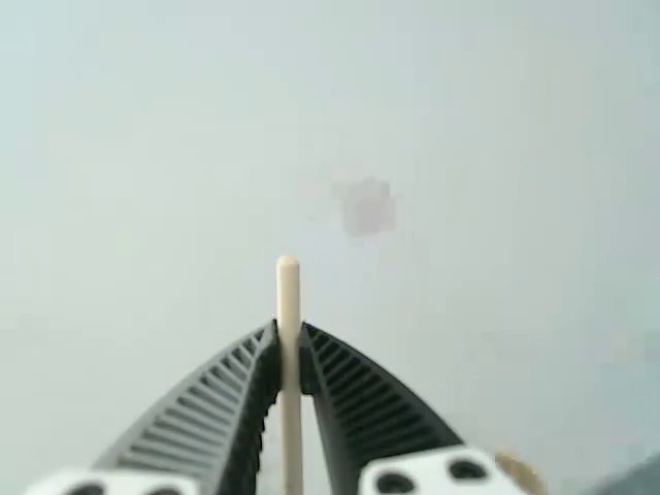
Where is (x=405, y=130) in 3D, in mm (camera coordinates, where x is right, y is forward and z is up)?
(83, 504, 129)

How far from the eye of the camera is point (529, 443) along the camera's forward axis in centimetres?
53.7

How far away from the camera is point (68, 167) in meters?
0.438

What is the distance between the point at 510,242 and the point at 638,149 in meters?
0.195

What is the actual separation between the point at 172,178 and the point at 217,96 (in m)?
0.094

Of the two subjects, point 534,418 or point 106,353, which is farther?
point 534,418

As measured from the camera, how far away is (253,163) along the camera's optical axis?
0.476 m

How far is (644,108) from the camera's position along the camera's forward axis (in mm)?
546

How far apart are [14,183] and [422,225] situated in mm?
400

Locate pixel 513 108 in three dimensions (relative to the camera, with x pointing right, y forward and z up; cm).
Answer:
(20.5, 52.1, 15.7)

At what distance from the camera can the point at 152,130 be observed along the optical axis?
45.6 centimetres

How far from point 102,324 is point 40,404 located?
8.8cm

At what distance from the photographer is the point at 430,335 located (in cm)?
51.1

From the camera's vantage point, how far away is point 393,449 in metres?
0.084

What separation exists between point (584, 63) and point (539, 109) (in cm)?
7.4

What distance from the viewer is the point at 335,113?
0.489m

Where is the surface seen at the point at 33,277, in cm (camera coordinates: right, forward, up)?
(-27.0, 42.7, -2.6)

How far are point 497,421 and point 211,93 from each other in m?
0.470

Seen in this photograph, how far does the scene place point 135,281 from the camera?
44.9cm
